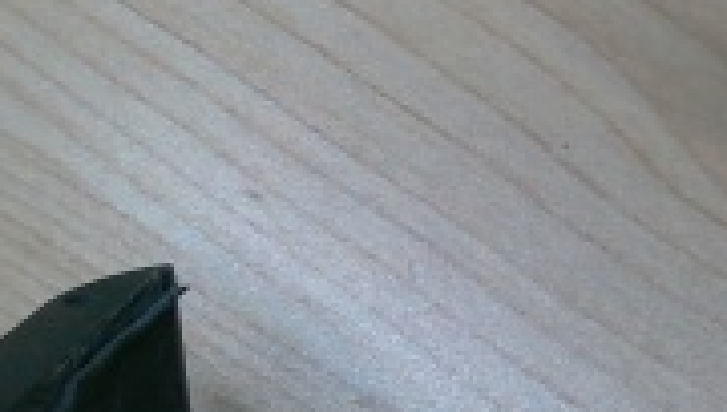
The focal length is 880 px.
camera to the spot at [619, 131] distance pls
115 mm
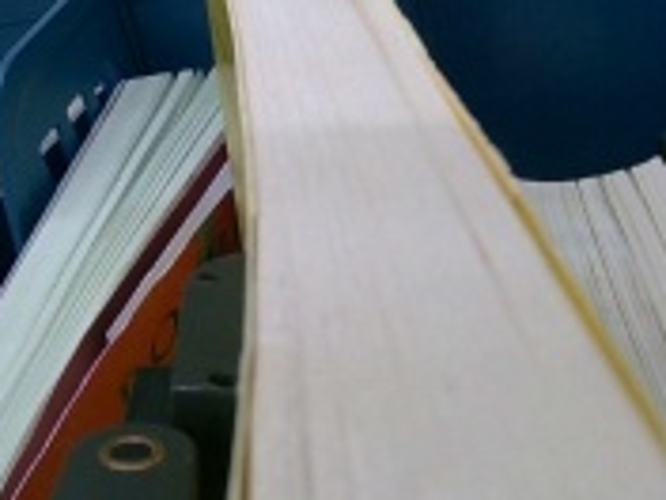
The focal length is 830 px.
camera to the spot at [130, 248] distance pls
153 mm
